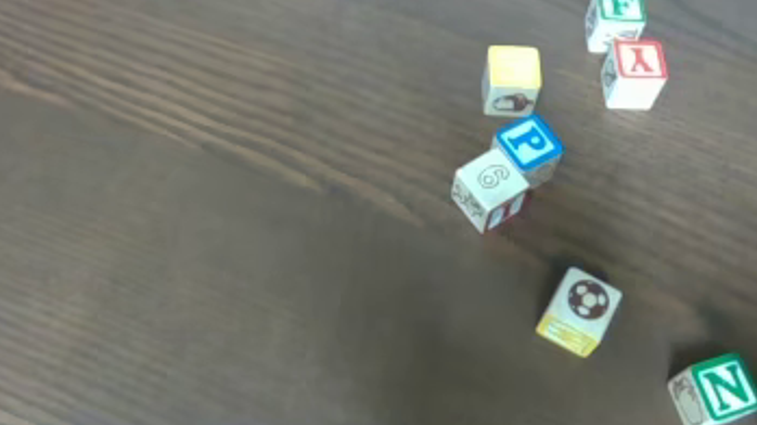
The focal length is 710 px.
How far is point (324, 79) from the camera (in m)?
0.44
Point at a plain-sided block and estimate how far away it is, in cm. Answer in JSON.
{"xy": [582, 308], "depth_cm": 35.4}
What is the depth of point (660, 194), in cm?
42.4
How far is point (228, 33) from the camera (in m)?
0.45
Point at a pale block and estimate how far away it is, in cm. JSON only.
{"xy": [491, 187], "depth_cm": 38.1}
